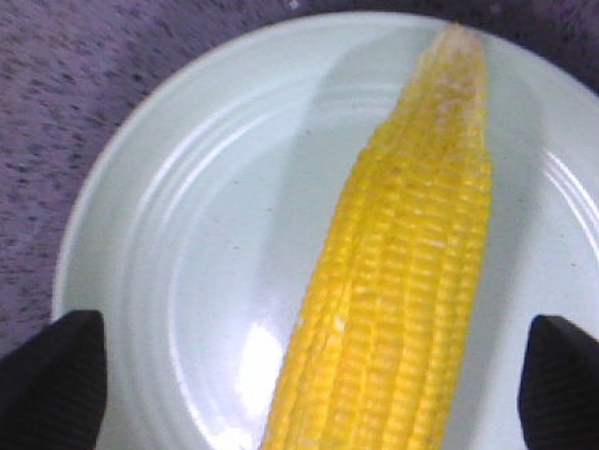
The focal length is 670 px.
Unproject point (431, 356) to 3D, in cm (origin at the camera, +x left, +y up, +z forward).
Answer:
(-3.5, -3.4, 17.7)

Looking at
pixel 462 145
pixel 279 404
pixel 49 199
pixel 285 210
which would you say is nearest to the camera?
pixel 462 145

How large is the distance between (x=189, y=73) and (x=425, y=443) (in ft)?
0.41

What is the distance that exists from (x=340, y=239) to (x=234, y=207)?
0.06m

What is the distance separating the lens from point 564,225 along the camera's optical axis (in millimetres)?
197

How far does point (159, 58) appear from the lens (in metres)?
0.23

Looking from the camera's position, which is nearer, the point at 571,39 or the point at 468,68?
the point at 468,68

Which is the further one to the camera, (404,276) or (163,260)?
(163,260)

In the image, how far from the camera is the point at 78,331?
4.22 inches

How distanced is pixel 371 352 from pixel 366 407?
0.01 metres

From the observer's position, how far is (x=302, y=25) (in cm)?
19.3

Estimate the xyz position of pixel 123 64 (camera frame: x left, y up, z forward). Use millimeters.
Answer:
(62, 57, 237)

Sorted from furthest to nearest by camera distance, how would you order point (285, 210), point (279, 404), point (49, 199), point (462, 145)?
point (49, 199) → point (285, 210) → point (279, 404) → point (462, 145)

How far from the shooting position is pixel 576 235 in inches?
7.71

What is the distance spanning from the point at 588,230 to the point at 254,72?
0.360 feet

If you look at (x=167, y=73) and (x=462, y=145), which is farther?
(x=167, y=73)

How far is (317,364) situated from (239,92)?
0.09 meters

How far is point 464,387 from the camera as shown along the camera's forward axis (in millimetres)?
213

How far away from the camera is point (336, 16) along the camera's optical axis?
19.1 cm

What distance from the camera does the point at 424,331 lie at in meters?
0.17

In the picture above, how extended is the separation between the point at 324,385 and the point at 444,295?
4.0cm

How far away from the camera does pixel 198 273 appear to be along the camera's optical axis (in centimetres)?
23.0

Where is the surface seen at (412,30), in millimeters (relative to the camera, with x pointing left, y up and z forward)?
(-32, 55, 186)
